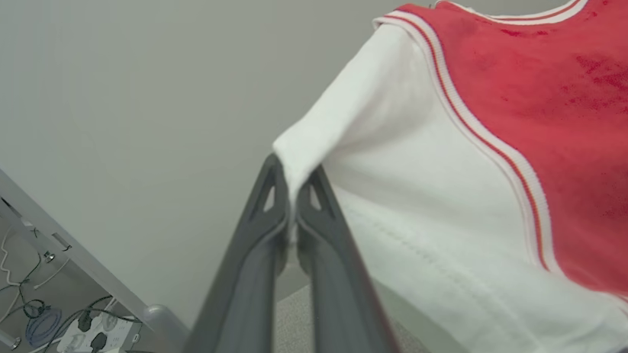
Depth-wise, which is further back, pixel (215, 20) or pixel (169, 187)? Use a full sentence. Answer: Of pixel (215, 20) and pixel (169, 187), the one with the larger depth is pixel (169, 187).
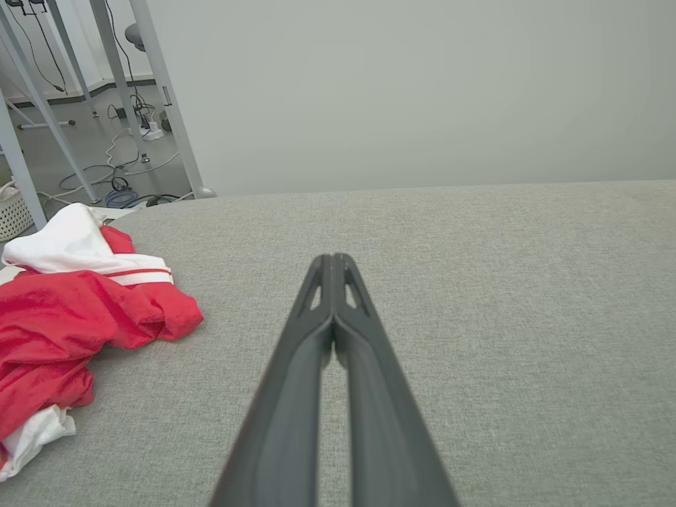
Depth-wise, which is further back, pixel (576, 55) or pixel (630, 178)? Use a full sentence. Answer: Of pixel (576, 55) and pixel (630, 178), the one with the larger depth is pixel (630, 178).
